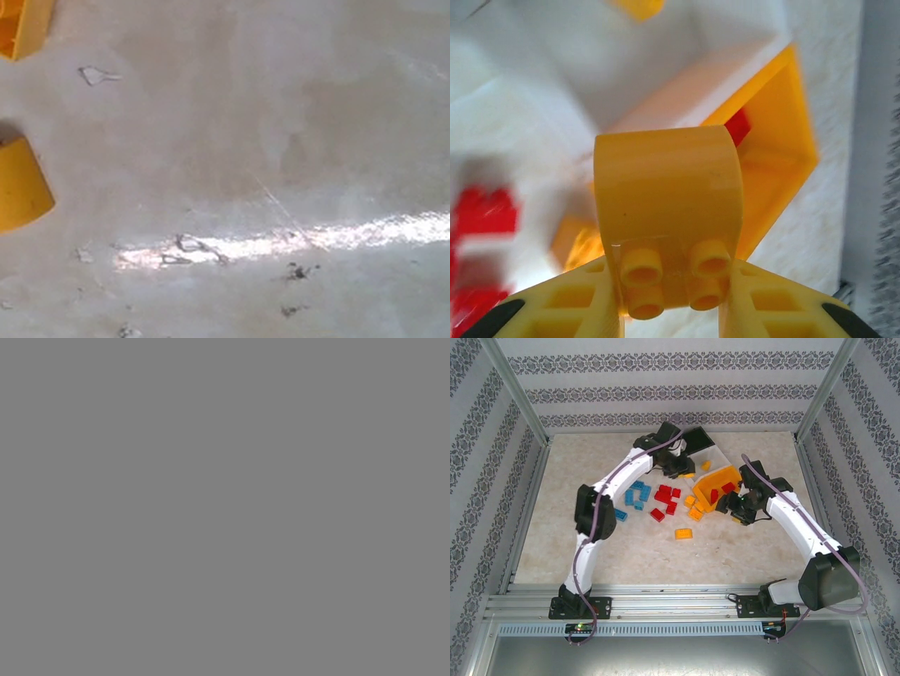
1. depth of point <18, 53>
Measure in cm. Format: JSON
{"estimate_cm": 20.5}
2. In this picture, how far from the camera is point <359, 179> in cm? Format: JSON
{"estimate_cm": 21.6}
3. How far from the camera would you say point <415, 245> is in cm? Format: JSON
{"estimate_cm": 21.9}
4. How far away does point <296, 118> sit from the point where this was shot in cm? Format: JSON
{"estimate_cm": 21.3}
